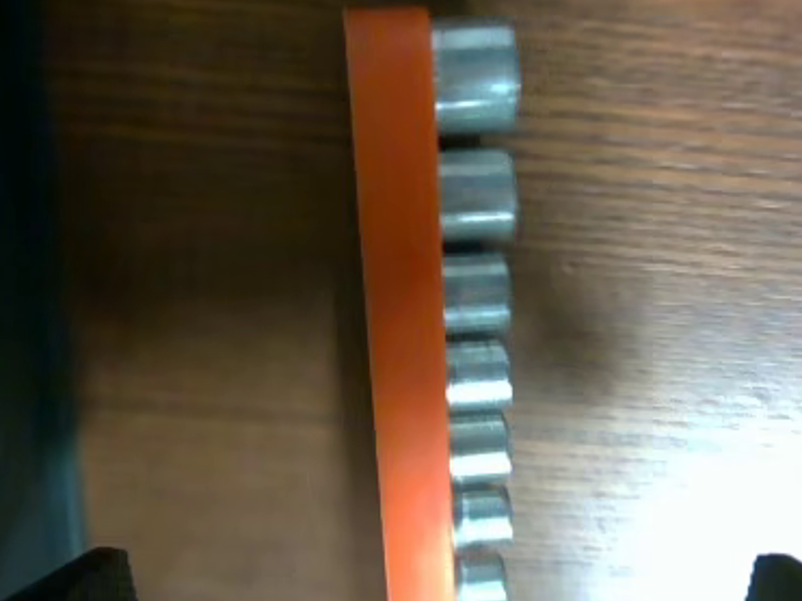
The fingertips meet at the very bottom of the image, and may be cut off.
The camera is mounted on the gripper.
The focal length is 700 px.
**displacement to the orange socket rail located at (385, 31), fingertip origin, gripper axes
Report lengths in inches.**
Left by 0.3 inches; up by 2.7 inches; forward by 0.9 inches

